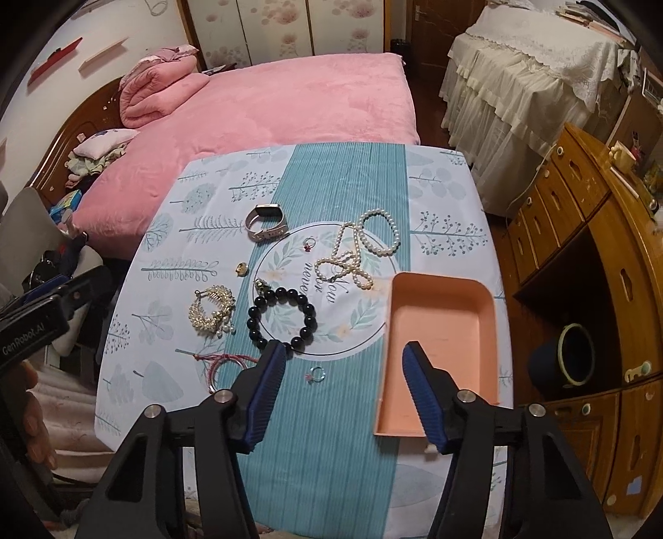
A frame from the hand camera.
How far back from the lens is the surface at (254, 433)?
About 2.7 inches from the camera.

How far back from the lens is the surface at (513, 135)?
About 29.3 inches from the camera.

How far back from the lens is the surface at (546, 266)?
About 29.6 inches from the camera.

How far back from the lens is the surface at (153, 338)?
About 12.3 inches from the camera.

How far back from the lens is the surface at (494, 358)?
About 9.4 inches from the camera.

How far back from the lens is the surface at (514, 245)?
About 39.5 inches from the camera.

